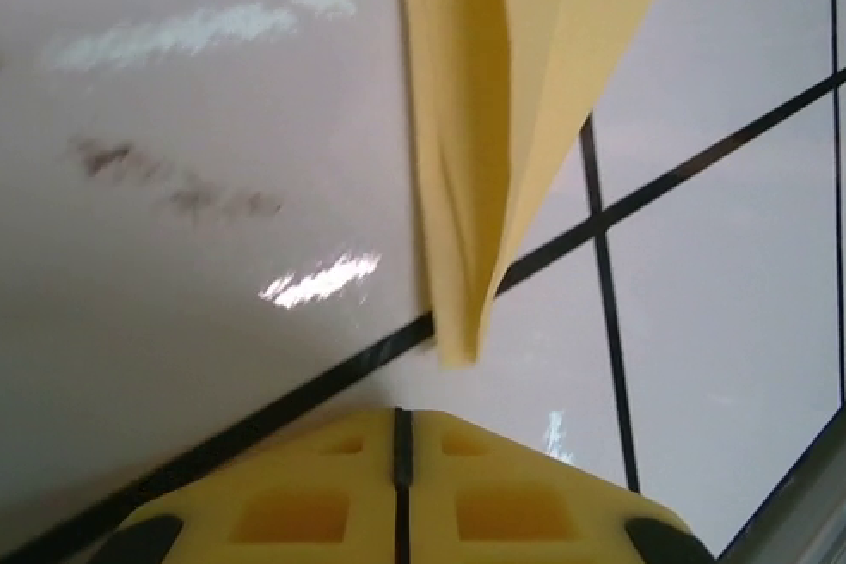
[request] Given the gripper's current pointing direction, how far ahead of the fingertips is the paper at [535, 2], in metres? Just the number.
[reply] 0.035
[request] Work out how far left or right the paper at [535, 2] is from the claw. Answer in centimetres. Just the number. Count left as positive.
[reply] -2.0
